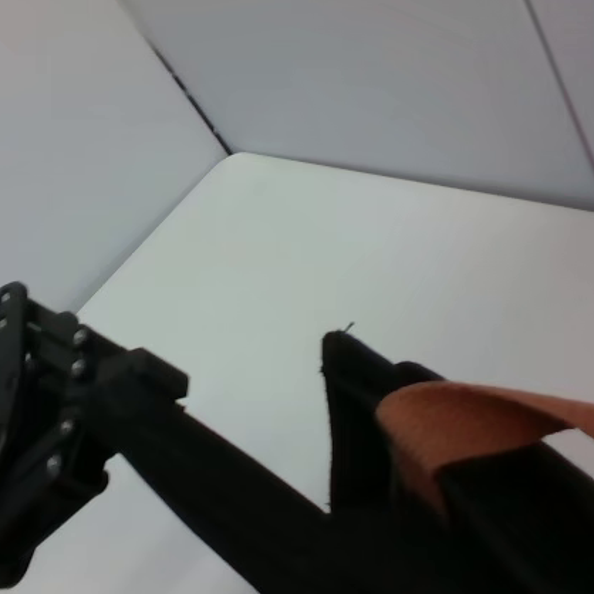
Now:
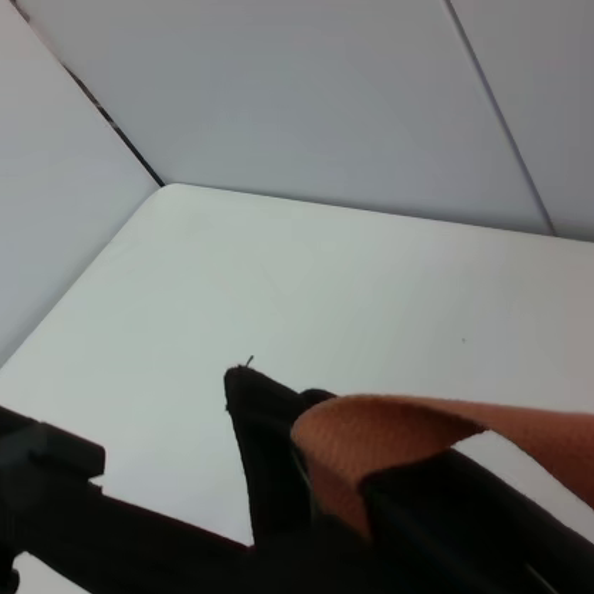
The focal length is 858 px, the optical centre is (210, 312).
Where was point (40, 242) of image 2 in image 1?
[111, 203]
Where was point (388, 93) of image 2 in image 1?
[456, 67]
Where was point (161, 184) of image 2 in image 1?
[229, 152]
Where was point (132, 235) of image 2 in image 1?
[199, 200]
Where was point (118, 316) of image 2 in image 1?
[182, 277]
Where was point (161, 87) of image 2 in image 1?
[235, 56]
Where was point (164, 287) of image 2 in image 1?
[227, 251]
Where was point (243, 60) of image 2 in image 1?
[316, 32]
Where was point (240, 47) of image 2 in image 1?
[314, 19]
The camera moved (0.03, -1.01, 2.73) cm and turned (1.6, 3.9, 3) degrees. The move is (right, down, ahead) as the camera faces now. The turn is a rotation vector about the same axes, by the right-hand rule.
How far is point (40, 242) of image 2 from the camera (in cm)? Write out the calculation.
Match in image 1: (111, 203)
Lens distortion: small
With the camera's turn undone = (111, 203) rotated by (-1.6, -3.9, -3) degrees = (47, 233)
Shift in y = 233 − 242 = -9 px, too small to triangulate
Depth ≈ 74.5 cm
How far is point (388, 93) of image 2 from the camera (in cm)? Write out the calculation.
Match in image 1: (456, 67)
Lens distortion: small
With the camera's turn undone = (456, 67) rotated by (-1.6, -3.9, -3) degrees = (380, 86)
Shift in x = 380 − 388 = -8 px, too small to triangulate
Depth ≈ 47.1 cm
